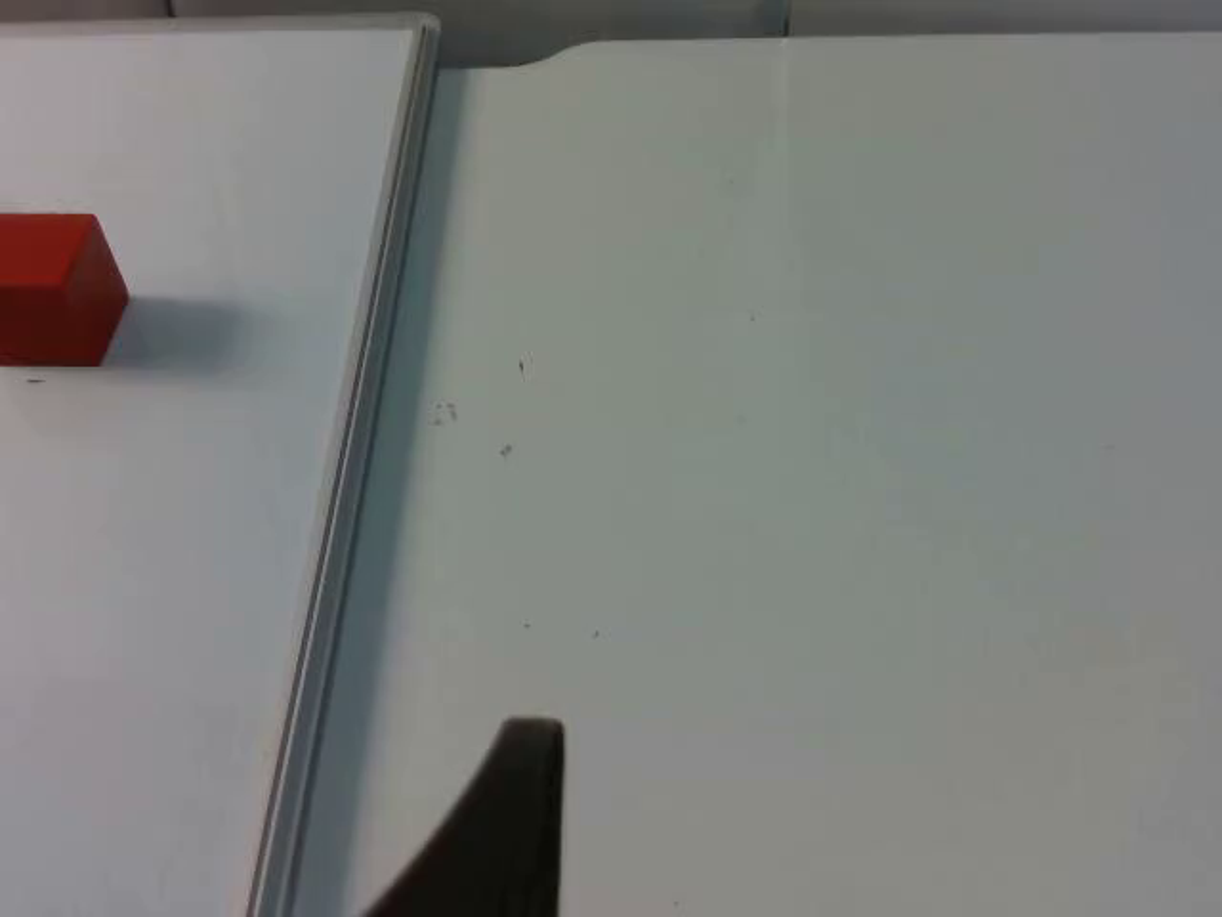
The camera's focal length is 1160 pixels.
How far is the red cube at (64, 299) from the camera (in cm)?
51.5
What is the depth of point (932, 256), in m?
0.59
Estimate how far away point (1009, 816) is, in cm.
40.0
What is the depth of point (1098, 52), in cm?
70.5
